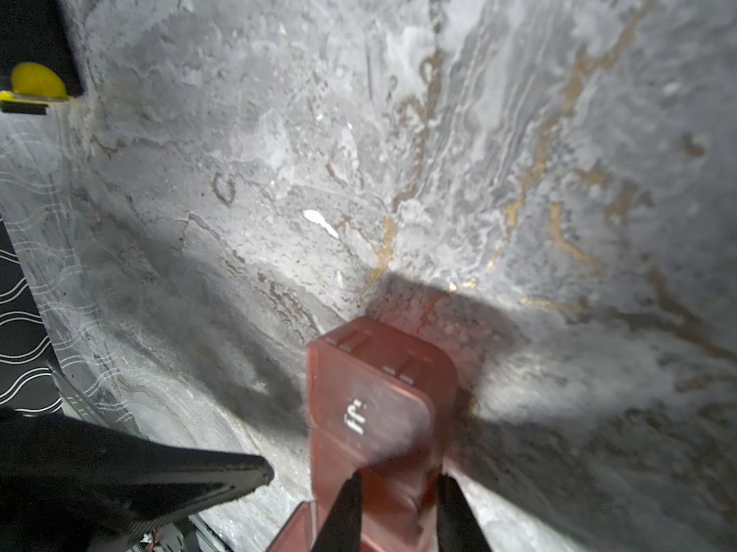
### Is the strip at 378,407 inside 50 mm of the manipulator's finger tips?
yes

